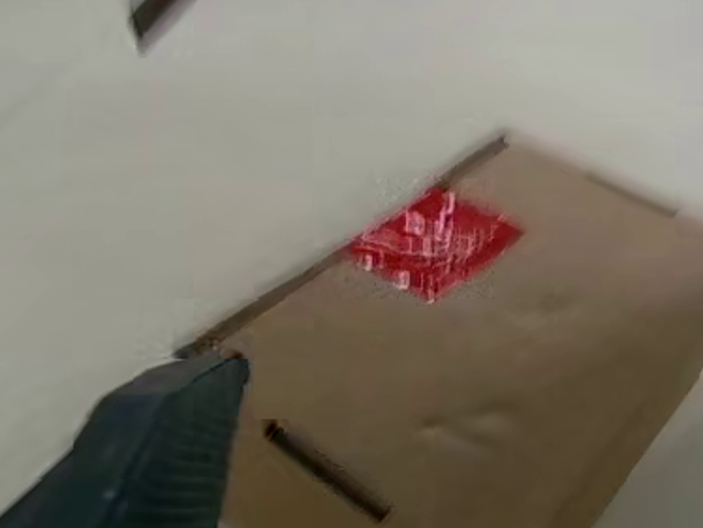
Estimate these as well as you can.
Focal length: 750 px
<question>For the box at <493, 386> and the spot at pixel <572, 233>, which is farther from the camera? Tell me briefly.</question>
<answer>That's the spot at pixel <572, 233>.</answer>
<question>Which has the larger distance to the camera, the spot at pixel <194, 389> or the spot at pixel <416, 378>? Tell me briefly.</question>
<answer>It's the spot at pixel <416, 378>.</answer>
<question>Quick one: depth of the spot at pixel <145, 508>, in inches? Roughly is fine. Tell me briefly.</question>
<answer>The camera is 3 inches from the spot at pixel <145, 508>.</answer>
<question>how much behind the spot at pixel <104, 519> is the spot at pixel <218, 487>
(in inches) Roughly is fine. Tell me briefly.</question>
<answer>1 inch behind.</answer>
